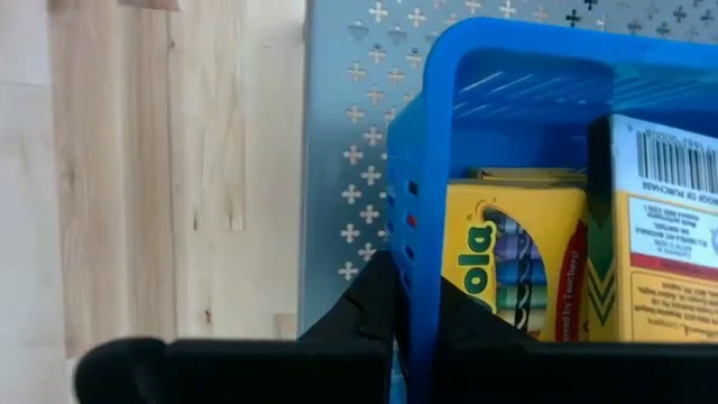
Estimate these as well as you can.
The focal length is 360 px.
How far away does the point at (315, 273) sit from the point where this was shot? Tell me briefly.
=> About 0.149 metres from the camera.
Is the point at (550, 257) or the point at (29, 17) the nearer one? Tell me briefly.
=> The point at (550, 257).
Depth of the point at (530, 268) from the viewer? Tell me briefly.
=> Maybe 0.119 metres.
